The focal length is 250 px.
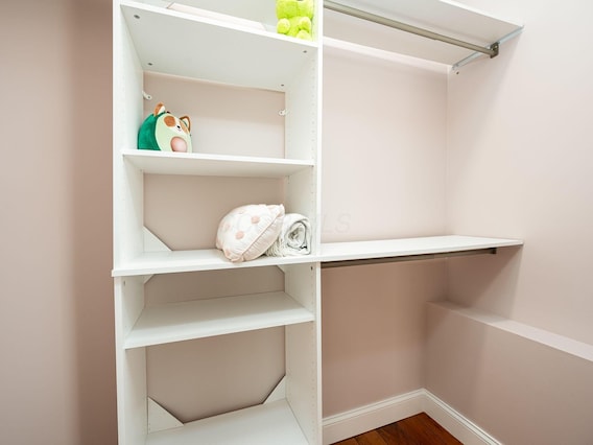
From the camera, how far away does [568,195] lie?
1.15 m

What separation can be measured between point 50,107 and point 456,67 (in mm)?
2083

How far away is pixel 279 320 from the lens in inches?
36.3

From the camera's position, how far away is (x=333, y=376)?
1393 millimetres

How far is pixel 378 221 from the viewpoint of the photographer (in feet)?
4.90

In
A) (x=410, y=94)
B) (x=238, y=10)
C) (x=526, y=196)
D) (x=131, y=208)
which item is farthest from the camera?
(x=410, y=94)

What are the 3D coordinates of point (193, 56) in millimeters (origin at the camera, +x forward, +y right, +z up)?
(919, -382, 610)

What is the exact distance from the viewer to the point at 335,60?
1356 mm

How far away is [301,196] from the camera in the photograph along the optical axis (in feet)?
3.50

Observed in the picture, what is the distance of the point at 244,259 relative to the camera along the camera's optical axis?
0.82 metres

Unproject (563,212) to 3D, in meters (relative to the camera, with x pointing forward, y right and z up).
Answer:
(1.17, 1.15, 0.04)

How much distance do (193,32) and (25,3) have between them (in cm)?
69

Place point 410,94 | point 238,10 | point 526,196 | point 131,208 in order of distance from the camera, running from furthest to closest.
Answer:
point 410,94 > point 526,196 > point 238,10 > point 131,208

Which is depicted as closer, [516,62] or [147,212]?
[147,212]

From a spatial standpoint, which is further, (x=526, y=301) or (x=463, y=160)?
(x=463, y=160)

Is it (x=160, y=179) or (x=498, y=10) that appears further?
(x=498, y=10)

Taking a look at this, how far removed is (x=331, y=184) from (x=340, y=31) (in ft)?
2.37

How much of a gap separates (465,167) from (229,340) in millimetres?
1626

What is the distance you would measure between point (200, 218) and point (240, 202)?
0.19 meters

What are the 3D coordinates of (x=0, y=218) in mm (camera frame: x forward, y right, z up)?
(868, -1077, 14)

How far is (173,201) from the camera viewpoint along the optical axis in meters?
1.07

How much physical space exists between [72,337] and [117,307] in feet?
1.57

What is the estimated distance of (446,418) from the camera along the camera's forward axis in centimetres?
149
